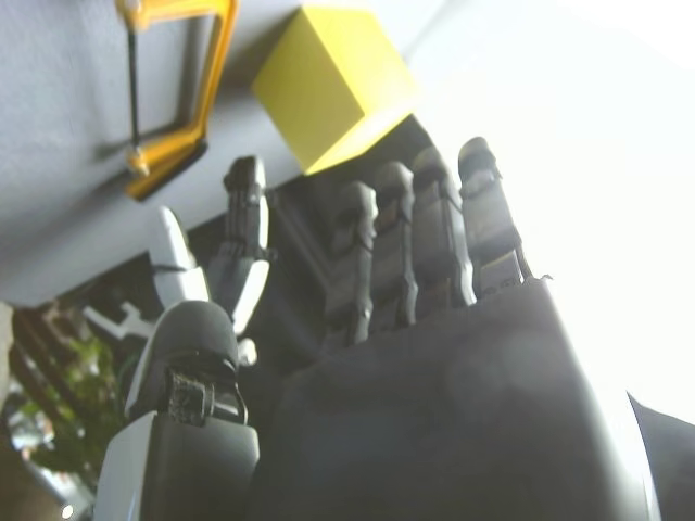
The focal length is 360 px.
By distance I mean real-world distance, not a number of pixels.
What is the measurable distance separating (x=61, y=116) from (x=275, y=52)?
0.666 feet

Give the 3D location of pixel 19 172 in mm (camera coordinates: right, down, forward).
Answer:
(-296, -88, 292)

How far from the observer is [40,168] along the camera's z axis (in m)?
0.306

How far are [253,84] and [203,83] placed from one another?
8.0cm

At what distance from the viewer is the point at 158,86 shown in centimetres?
30.6

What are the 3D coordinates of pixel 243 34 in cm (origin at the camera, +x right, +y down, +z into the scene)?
(-11.3, -21.6, 31.5)

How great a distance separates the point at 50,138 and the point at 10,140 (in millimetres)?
29

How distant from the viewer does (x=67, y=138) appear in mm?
295

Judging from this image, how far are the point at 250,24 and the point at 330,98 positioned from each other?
0.092 meters

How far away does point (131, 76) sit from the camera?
272 mm

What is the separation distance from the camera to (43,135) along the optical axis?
10.74 inches

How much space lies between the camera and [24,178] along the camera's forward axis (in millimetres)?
304

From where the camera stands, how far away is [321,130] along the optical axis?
387 millimetres

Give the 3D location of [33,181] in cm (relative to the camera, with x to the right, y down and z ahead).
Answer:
(-30.7, -8.7, 31.7)

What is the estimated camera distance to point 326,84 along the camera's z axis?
1.166 feet

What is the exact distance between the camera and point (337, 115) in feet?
1.205
